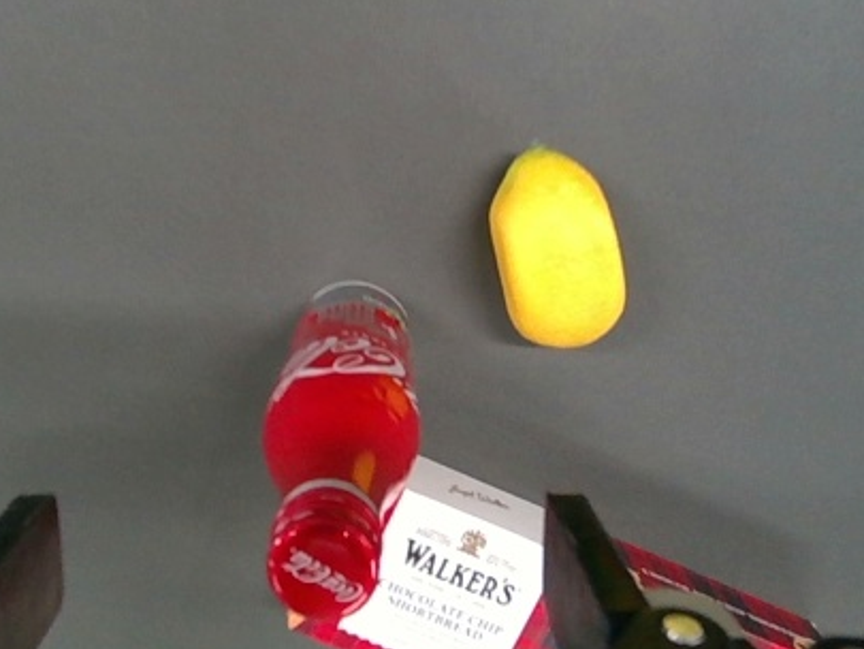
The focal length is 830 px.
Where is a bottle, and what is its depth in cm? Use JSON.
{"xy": [342, 419], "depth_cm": 24.4}
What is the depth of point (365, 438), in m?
0.242
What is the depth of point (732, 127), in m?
0.357
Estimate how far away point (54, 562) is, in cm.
14.0
